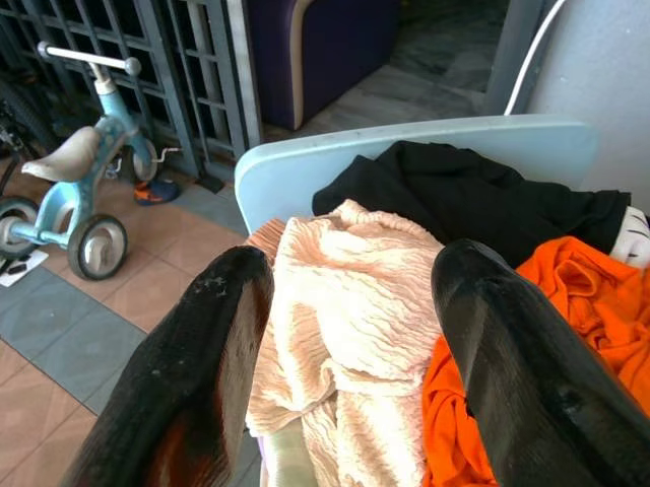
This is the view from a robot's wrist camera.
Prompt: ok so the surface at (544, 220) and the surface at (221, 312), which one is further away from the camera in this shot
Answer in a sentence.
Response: Of the surface at (544, 220) and the surface at (221, 312), the one sitting further away is the surface at (544, 220).

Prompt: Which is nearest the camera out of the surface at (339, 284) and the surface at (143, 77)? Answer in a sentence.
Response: Depth-wise, of the surface at (339, 284) and the surface at (143, 77), the nearer is the surface at (339, 284).

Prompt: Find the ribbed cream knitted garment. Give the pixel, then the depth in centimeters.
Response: (351, 334), 23 centimeters

